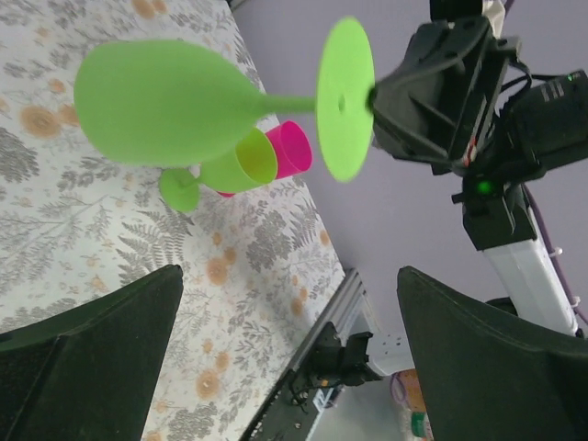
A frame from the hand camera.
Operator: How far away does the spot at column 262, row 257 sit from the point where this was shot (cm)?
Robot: 69.3 centimeters
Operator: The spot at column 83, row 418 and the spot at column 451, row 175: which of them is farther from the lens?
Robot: the spot at column 451, row 175
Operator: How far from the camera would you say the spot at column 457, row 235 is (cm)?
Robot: 83.1 centimeters
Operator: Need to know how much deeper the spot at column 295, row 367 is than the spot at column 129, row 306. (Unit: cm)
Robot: 58.9 centimeters
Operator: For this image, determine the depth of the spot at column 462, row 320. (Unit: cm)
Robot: 9.2 centimeters
